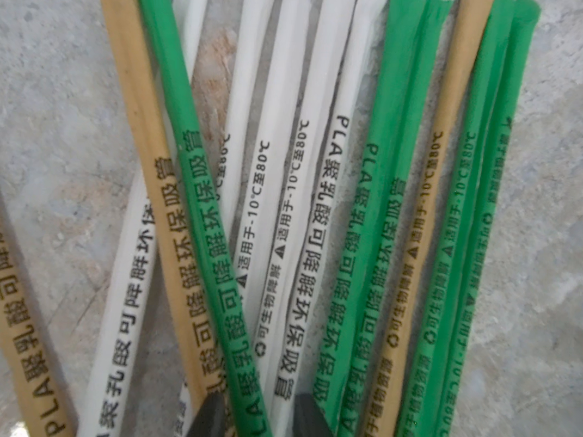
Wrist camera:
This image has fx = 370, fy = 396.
> How far does the camera sit from the spot at pixel (x=325, y=282) in cm? Number only.
13.1
> From the camera's point of view, is the spot at pixel (x=1, y=374) more than 20 cm away?
no
> What's the depth of the spot at pixel (x=450, y=392) in this frame in cm? Number only.
12.9
> How far off is the spot at pixel (x=234, y=161) from whoever took this picture in cm? Number only.
12.0
